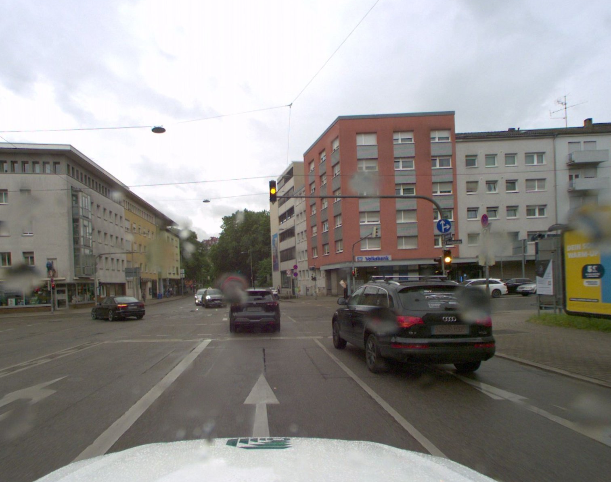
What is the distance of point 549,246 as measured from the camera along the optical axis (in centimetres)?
1646

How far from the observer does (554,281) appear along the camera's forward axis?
1636cm

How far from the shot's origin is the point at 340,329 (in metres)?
9.56

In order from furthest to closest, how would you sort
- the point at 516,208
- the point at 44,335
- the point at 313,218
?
the point at 313,218
the point at 516,208
the point at 44,335

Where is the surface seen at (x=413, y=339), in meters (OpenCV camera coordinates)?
(1.64, 1.55, 6.27)

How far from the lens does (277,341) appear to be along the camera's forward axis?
1146 cm

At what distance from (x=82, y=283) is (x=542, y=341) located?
132ft

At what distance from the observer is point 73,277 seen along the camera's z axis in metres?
35.7

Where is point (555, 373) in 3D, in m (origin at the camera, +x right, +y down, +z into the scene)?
(4.35, 2.34, 7.35)

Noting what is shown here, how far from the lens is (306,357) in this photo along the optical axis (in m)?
8.73

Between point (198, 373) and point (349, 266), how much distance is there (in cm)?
3651

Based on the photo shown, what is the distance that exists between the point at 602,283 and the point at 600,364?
550 centimetres

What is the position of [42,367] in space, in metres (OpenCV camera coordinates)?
(-5.55, 2.59, 7.32)

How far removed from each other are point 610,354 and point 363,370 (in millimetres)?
5301

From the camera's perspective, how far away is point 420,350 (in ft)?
18.7

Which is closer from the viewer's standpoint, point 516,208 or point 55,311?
point 55,311

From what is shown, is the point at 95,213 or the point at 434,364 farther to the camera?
the point at 95,213

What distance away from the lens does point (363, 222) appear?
43.4m

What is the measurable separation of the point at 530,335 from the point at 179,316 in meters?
17.8

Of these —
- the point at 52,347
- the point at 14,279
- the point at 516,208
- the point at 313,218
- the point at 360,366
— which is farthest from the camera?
the point at 313,218

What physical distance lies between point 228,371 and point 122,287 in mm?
49570

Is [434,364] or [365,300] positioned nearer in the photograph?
[434,364]

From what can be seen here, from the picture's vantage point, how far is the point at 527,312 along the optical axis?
762 inches
